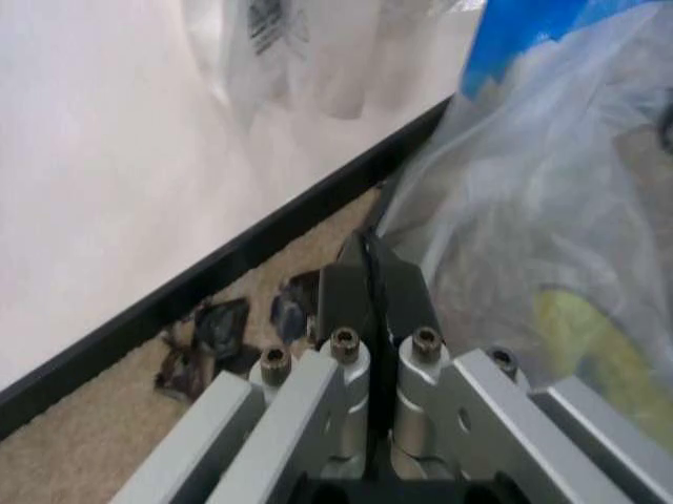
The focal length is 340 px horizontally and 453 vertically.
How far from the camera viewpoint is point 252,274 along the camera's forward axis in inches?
17.46

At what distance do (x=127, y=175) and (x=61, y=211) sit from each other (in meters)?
0.058

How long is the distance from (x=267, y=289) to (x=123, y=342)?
0.573 feet

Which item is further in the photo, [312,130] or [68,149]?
[312,130]

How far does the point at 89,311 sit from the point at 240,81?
0.260 metres

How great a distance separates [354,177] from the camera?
459 mm

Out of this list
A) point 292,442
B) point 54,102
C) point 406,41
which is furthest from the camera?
point 406,41

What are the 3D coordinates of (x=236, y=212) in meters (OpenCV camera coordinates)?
(-0.116, -0.037, 0.398)

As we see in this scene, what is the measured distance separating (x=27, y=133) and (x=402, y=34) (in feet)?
1.054

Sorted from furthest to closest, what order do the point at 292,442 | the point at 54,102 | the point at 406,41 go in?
the point at 406,41, the point at 54,102, the point at 292,442

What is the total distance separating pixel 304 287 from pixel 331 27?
0.243 metres

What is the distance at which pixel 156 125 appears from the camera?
299 mm

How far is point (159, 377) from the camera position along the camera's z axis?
400mm

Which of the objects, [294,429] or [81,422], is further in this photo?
[81,422]

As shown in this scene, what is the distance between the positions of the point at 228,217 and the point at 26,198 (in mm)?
176

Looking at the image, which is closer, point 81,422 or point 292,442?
point 292,442

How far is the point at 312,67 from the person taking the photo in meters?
0.263

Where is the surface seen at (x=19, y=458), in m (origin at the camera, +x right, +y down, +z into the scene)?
(-0.350, 0.169, 0.376)

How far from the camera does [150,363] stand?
40.8 cm

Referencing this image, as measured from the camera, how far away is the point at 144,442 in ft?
1.217

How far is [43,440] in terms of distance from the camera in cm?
38.2

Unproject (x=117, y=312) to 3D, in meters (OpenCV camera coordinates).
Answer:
(-0.247, 0.049, 0.384)

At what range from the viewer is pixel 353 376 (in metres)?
0.088
